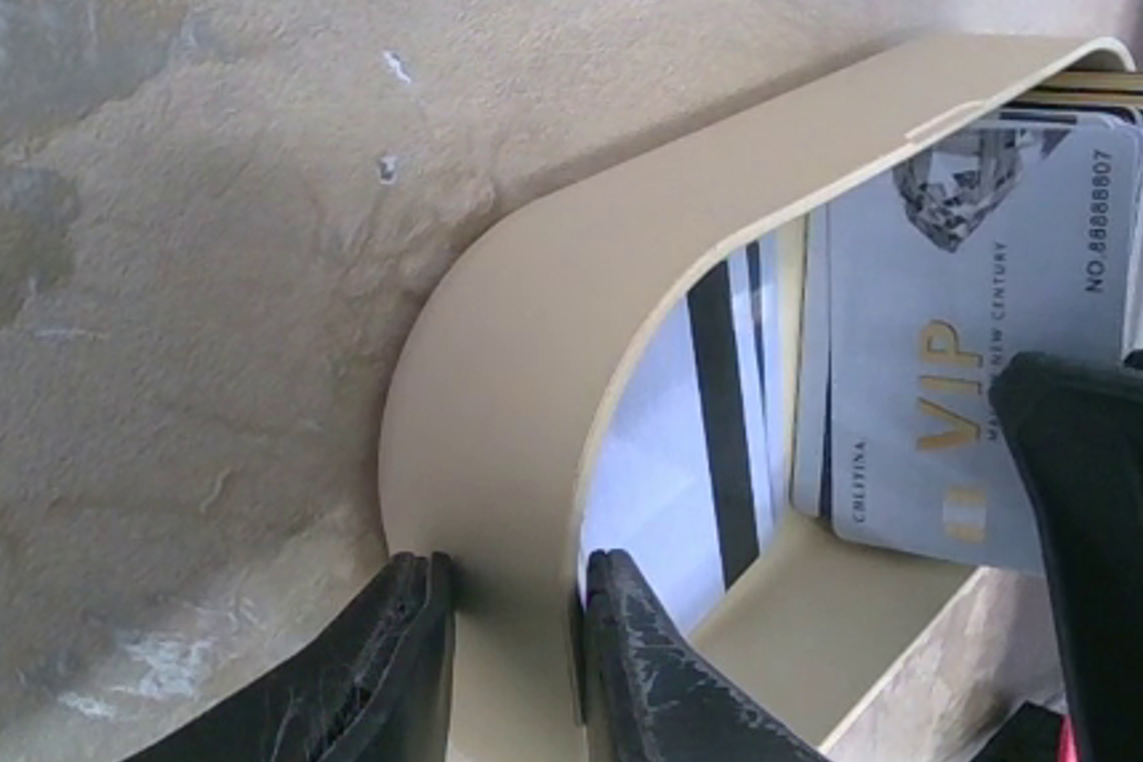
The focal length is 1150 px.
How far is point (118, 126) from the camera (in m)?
0.125
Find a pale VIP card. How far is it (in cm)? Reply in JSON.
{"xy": [979, 241], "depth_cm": 20.6}
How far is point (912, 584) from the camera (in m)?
0.230
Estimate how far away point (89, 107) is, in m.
0.123
